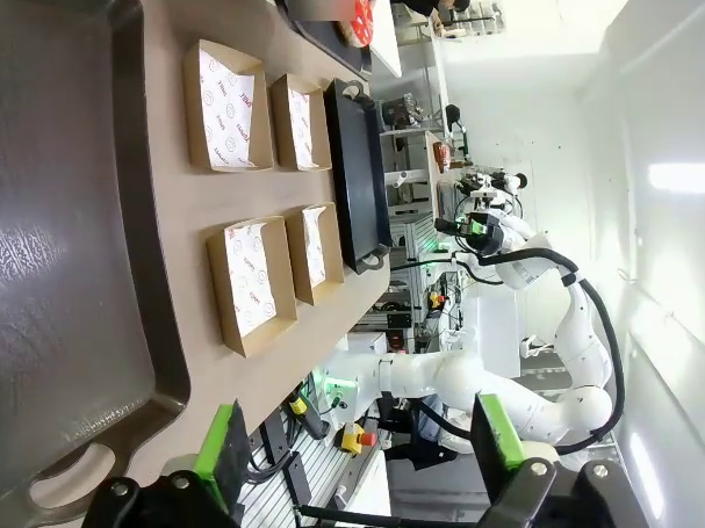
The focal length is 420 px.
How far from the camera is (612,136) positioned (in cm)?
364.4

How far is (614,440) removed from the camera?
3658 millimetres

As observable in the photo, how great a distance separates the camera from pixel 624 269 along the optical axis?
12.555 feet

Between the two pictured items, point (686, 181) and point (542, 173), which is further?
point (542, 173)

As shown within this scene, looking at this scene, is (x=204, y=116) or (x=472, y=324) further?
(x=472, y=324)

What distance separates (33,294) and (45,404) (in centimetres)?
7.9

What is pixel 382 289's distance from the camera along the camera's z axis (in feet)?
3.43

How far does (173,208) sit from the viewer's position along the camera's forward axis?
386 mm

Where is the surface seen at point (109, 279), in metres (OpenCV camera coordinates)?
(-0.198, 0.012, 0.304)

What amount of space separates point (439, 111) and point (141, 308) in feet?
11.74

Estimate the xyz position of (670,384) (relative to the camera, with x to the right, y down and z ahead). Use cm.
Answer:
(263.3, 98.6, 266.3)

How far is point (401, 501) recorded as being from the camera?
3450mm

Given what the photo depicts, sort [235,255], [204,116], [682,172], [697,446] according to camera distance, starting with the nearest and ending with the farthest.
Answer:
[204,116] → [235,255] → [697,446] → [682,172]

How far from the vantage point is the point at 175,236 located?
15.26 inches

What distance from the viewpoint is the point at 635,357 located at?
3.42 metres

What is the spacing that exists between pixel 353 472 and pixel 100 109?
3.775ft

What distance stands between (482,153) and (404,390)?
146.19 inches

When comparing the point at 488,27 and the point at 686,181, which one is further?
the point at 488,27

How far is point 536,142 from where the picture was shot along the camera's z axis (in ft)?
13.10

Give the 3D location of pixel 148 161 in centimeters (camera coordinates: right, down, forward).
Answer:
(-17.1, -8.6, 31.7)

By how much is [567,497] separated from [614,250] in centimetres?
473.3

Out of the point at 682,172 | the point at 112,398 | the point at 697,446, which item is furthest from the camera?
the point at 682,172

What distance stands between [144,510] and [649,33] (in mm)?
4104
